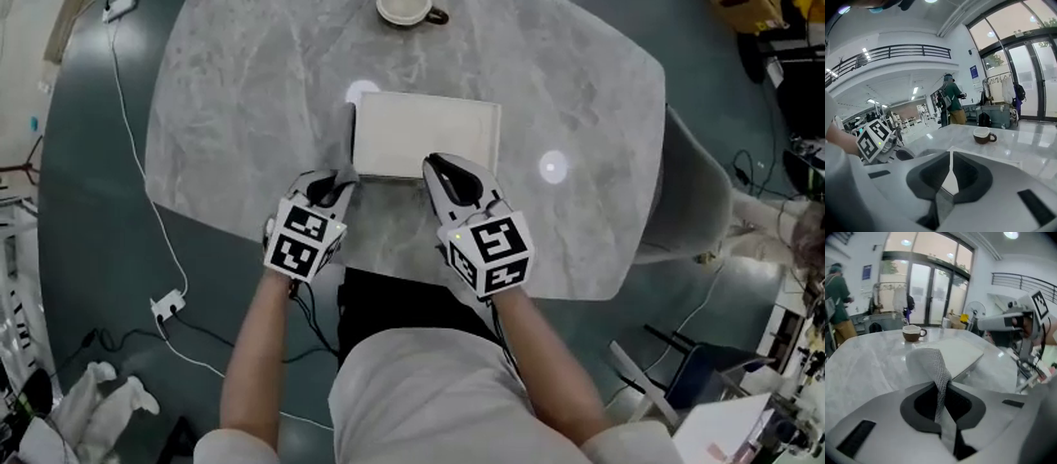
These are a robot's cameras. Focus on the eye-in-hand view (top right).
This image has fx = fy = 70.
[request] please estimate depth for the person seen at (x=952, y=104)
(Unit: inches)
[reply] around 55.6 in
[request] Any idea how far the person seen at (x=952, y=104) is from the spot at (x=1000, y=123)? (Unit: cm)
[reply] around 153.2 cm
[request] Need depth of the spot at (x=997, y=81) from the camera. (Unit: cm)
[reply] around 166.0 cm
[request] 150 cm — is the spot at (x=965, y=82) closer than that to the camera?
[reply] no
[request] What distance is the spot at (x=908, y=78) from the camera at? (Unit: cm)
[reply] around 304.5 cm
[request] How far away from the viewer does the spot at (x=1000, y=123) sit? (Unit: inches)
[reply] around 59.7 in
